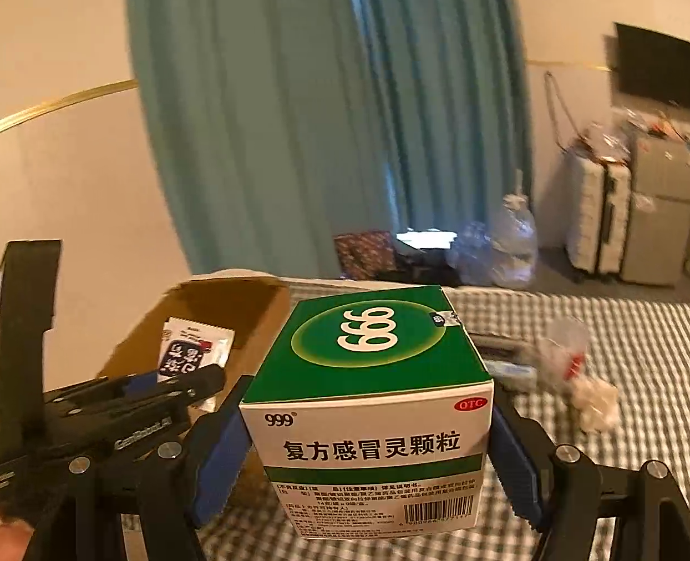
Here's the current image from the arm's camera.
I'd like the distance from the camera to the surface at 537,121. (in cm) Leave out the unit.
152.6
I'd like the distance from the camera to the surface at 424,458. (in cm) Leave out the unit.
8.9
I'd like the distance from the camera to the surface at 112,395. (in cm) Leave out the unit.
17.6
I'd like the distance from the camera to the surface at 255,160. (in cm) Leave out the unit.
110.4
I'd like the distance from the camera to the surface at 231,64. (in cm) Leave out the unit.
92.3
